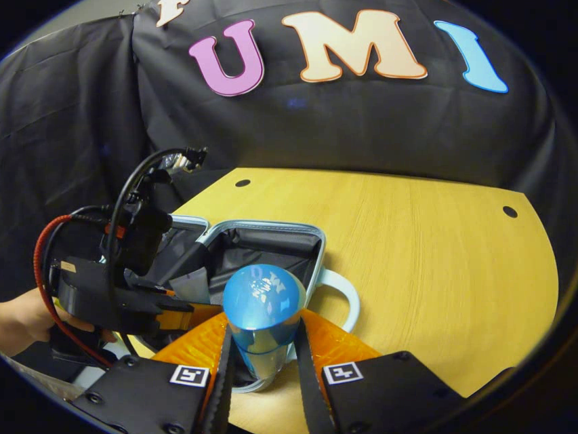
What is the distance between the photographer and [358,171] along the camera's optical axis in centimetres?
71.8

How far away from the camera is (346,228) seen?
492 mm

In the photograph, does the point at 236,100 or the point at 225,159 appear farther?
the point at 225,159

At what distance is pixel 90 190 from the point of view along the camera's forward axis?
65.1 centimetres

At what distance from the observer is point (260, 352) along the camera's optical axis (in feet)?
0.336

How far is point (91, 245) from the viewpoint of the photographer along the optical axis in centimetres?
75.2

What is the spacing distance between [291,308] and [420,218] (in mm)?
505

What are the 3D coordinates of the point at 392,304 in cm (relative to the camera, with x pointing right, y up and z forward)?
(17.9, -16.5, 31.1)

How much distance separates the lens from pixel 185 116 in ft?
2.494

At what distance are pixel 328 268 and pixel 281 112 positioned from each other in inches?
22.29

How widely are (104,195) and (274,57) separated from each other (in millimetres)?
921

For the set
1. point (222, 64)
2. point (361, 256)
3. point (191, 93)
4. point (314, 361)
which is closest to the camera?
point (314, 361)

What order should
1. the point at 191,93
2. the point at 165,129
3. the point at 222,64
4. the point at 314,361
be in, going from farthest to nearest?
the point at 165,129 → the point at 191,93 → the point at 222,64 → the point at 314,361

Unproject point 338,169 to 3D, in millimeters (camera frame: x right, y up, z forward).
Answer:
(177, 186, 734)

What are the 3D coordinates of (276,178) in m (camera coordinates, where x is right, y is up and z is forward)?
(-0.042, 0.155, 0.765)

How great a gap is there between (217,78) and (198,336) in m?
0.845

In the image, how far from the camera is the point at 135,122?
70.6 centimetres

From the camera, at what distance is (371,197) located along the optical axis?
22.82 inches

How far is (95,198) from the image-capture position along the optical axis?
68.9 cm

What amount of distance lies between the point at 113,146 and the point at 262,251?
83.7 cm

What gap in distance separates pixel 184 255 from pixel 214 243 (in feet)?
0.251

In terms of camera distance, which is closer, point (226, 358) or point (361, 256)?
point (226, 358)

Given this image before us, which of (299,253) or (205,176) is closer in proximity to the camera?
(299,253)
